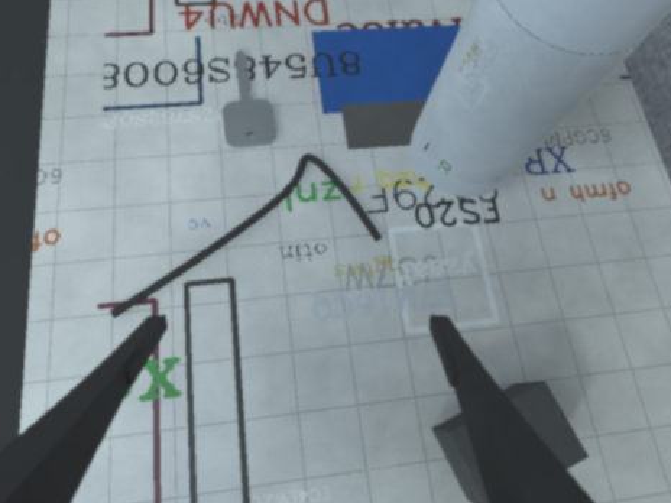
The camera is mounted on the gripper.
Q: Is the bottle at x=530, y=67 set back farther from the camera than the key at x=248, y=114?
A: no
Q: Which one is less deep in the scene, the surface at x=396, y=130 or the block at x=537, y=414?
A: the block at x=537, y=414
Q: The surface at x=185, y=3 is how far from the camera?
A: 25.5 centimeters
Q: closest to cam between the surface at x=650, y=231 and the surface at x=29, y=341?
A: the surface at x=29, y=341
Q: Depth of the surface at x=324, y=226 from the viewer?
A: 22.1 centimeters
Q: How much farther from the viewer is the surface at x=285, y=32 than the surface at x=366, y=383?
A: 5.5 centimeters
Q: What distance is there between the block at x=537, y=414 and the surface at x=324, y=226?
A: 11.9 centimeters
